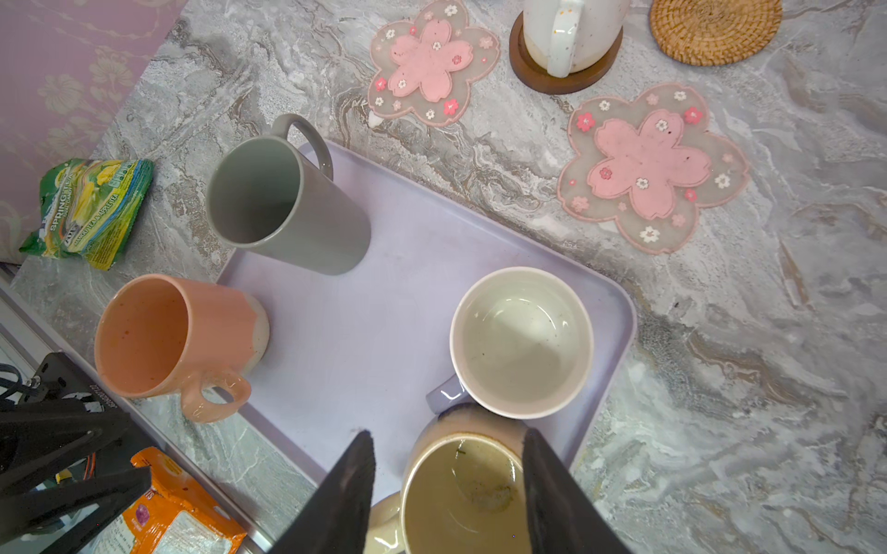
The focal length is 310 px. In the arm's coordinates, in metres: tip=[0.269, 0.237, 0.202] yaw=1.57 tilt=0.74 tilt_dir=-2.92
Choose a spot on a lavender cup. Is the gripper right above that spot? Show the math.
Lavender cup: pixel (521, 340)
Spot straight below the gripper: (475, 401)
Gap right in the picture ≈ 0.033 m
Gap up in the picture ≈ 0.036 m
Picture right, in the arm's axes = (cos(yaw), sin(yaw)) = (cos(1.57), sin(1.57)) = (0.001, 1.000)
Picture up, in the arm's axes = (-sin(yaw), cos(yaw)) = (-1.000, 0.001)
Move = gap right · picture right + gap up · picture up = 0.033 · (0.001, 1.000) + 0.036 · (-1.000, 0.001) = (-0.036, 0.033) m
Target = tip + move = (0.269, 0.237) + (-0.036, 0.033) = (0.233, 0.270) m
Distance to move = √((-0.036)² + 0.033²) = 0.049 m
Lined up (within 0.02 m)? 0.049 ≥ 0.02, so no
